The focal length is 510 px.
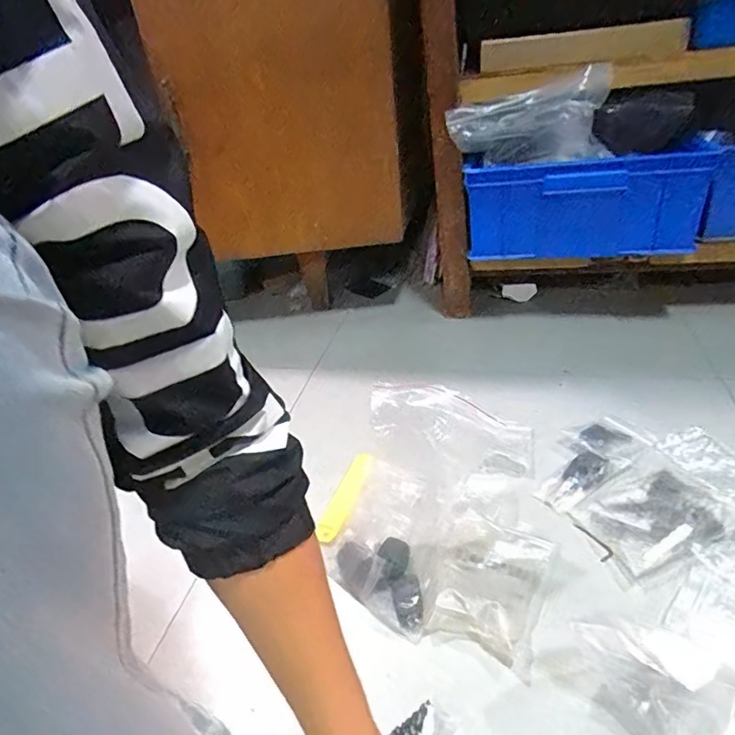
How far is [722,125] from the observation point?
2.517 ft

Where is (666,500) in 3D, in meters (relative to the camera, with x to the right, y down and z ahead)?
(0.306, 0.136, 0.519)

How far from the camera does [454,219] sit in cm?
84.7

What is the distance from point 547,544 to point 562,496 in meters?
0.07

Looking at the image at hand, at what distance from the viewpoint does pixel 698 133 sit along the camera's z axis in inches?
30.14

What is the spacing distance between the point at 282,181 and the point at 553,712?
77.7cm

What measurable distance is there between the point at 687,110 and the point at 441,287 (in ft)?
1.50

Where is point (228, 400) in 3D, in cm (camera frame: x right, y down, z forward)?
(-6.6, 1.6, 24.0)

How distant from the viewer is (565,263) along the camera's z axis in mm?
838

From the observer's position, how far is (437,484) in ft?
1.95

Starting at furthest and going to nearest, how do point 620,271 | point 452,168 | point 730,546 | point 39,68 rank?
point 620,271
point 452,168
point 730,546
point 39,68

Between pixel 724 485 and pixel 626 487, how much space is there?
9.9 centimetres

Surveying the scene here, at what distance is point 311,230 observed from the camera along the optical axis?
0.86m

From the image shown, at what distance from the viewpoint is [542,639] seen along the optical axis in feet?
1.45

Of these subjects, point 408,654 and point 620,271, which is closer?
point 408,654

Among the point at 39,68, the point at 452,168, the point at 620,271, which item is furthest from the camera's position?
the point at 620,271

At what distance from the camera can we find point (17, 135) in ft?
0.48

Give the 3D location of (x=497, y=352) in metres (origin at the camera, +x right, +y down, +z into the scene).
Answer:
(0.218, -0.025, 0.854)

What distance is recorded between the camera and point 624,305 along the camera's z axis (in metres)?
1.00

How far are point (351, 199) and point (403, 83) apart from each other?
0.605ft

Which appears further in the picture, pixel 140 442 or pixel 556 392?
pixel 556 392

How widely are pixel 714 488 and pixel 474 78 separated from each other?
65.1 cm

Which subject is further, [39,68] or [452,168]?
[452,168]
